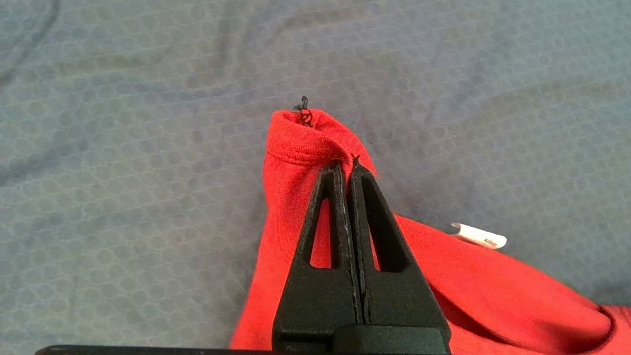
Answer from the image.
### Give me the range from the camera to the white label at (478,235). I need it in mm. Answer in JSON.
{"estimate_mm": 171}

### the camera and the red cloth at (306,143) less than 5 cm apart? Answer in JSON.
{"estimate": false}

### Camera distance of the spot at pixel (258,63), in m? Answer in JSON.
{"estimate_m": 0.168}

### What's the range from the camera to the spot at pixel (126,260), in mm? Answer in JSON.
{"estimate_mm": 156}

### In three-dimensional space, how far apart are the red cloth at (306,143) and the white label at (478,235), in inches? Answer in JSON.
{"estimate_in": 4.3}

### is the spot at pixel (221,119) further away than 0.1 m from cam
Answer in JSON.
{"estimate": true}

